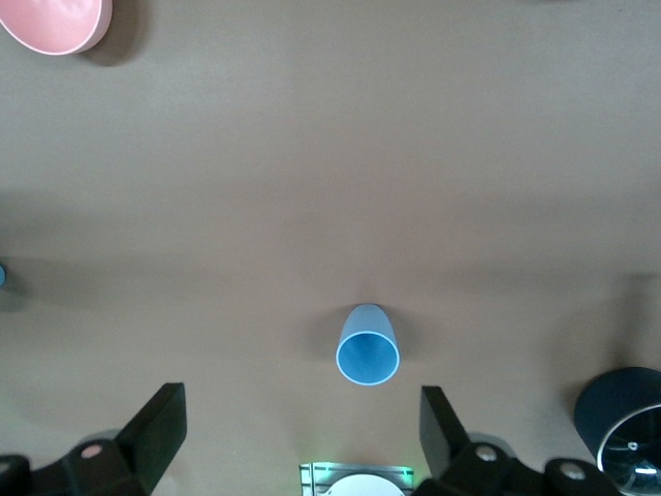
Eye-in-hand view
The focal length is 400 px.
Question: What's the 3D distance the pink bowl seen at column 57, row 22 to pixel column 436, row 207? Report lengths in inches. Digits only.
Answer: 20.8

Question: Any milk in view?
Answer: nope

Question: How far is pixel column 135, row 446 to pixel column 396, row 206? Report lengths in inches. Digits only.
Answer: 18.0

